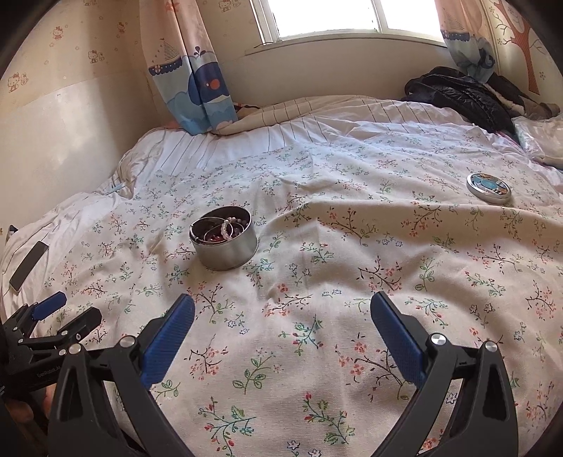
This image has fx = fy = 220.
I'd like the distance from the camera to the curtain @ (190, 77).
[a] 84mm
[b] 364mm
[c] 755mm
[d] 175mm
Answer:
[c]
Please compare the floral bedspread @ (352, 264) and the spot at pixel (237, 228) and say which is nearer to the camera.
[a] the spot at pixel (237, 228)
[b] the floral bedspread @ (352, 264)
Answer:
[b]
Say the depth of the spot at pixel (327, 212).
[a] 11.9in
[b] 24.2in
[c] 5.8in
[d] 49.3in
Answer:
[a]
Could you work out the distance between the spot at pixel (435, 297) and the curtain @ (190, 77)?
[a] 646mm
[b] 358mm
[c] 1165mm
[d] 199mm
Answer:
[c]
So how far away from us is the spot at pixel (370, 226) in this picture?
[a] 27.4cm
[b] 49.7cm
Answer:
[a]
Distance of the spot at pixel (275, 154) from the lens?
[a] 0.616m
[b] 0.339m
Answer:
[a]
